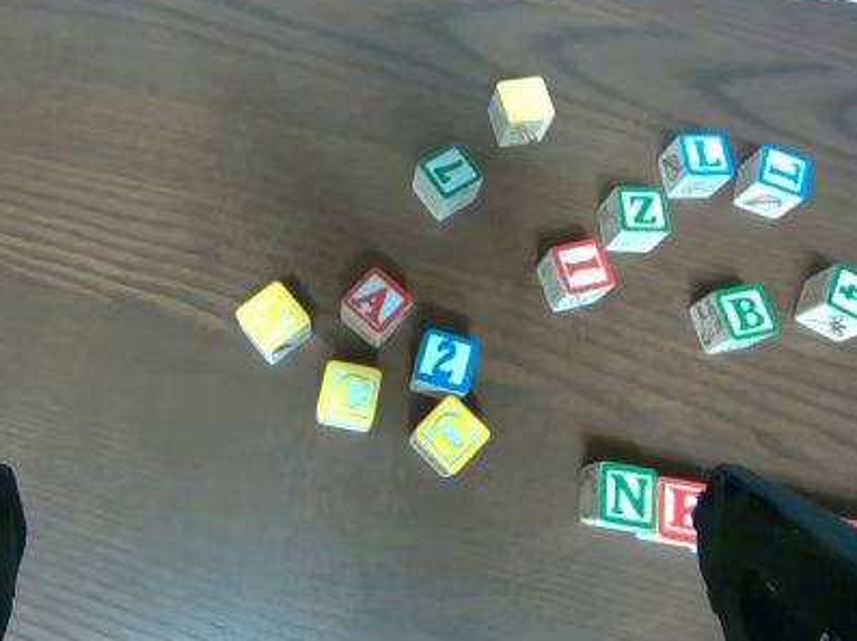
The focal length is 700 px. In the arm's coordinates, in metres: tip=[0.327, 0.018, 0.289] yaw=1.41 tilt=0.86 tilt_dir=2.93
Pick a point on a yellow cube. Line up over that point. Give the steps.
Yellow cube: pixel (452, 432)
Going straight down, the gripper lands at: (318, 544)
Offset right in the image: about 0.067 m
Offset up in the image: about 0.054 m
Image right, in the arm's axes = (cos(yaw), sin(yaw)) = (cos(1.41), sin(1.41)) = (0.160, 0.987)
Image up, in the arm's axes = (-sin(yaw), cos(yaw)) = (-0.987, 0.160)
Move = offset right * image right + offset up * image up = 0.067 * (0.160, 0.987) + 0.054 * (-0.987, 0.160) = (-0.043, 0.075) m
Target = tip + move = (0.327, 0.018) + (-0.043, 0.075) = (0.284, 0.093) m
Length of the move = sqrt((-0.043)^2 + 0.075^2) = 0.086 m
Lined up already (within 0.02 m)? 0.086 >= 0.02, so no
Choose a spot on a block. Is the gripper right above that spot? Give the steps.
Block: pixel (773, 171)
Going straight down, the gripper lands at: (318, 544)
Offset right in the image: about 0.274 m
Offset up in the image: about 0.213 m
Image right, in the arm's axes = (cos(yaw), sin(yaw)) = (cos(1.41), sin(1.41)) = (0.160, 0.987)
Image up, in the arm's axes = (-sin(yaw), cos(yaw)) = (-0.987, 0.160)
Move = offset right * image right + offset up * image up = 0.274 * (0.160, 0.987) + 0.213 * (-0.987, 0.160) = (-0.166, 0.305) m
Target = tip + move = (0.327, 0.018) + (-0.166, 0.305) = (0.161, 0.323) m
Length of the move = sqrt((-0.166)^2 + 0.305^2) = 0.347 m
Lined up (within 0.02 m)? 0.347 >= 0.02, so no
